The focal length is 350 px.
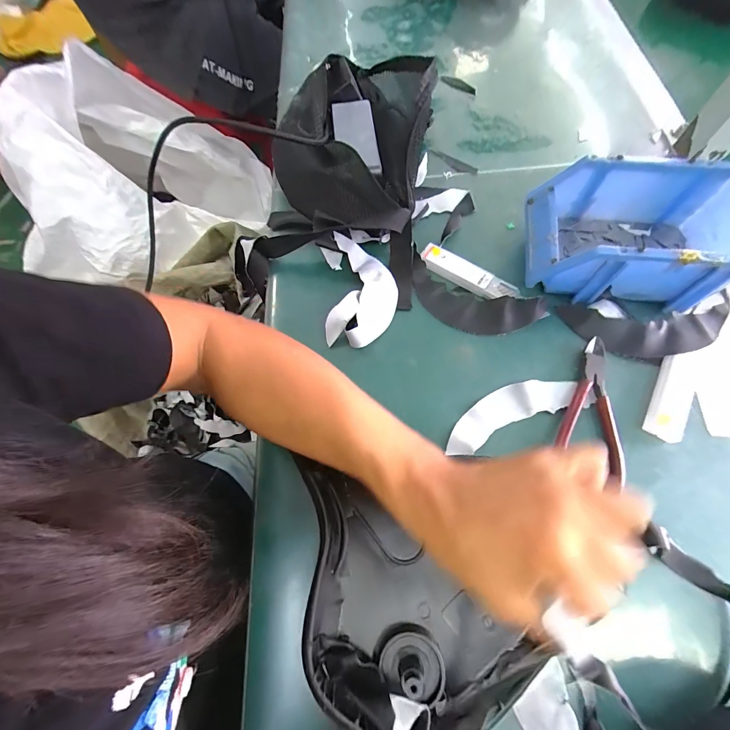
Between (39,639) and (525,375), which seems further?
(525,375)

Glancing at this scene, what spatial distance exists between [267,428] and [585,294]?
1.067 ft

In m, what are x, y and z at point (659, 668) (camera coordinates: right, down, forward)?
(0.213, 0.219, 0.253)

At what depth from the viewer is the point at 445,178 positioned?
446mm

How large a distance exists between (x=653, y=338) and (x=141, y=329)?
1.394 ft

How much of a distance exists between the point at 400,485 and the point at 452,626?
0.358 ft

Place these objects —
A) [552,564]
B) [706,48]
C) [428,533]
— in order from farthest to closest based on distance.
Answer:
1. [706,48]
2. [428,533]
3. [552,564]

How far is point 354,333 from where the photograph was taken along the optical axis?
34.2 centimetres

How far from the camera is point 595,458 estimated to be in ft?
0.658

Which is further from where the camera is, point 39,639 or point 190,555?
point 190,555

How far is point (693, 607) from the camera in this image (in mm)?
258

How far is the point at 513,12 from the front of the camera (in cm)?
64.5

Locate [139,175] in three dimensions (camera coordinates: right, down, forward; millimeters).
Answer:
(-741, -624, 1154)

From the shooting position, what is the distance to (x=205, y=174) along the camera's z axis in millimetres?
1017

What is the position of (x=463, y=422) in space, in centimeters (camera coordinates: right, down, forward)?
(9.0, 5.2, 32.0)

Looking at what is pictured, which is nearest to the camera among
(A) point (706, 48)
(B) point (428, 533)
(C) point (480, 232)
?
(B) point (428, 533)

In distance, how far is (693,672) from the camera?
0.248m

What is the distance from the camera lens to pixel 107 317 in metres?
0.198

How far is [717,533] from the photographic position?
0.917 feet

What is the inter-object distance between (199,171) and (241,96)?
0.260 metres

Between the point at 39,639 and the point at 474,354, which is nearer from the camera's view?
the point at 39,639

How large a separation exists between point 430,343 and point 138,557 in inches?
11.13

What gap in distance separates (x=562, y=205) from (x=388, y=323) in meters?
0.230
